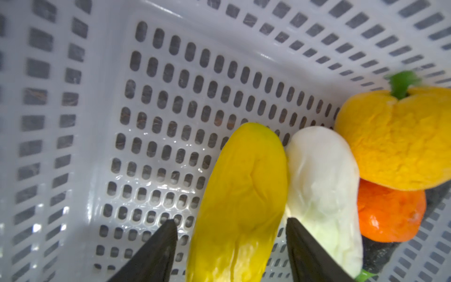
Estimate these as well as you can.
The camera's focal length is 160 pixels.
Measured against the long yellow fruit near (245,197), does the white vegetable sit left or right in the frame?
right
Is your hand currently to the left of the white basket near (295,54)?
yes
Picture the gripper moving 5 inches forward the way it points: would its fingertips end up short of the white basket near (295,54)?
no
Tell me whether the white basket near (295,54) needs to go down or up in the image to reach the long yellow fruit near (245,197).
down
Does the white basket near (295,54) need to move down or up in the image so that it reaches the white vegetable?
down
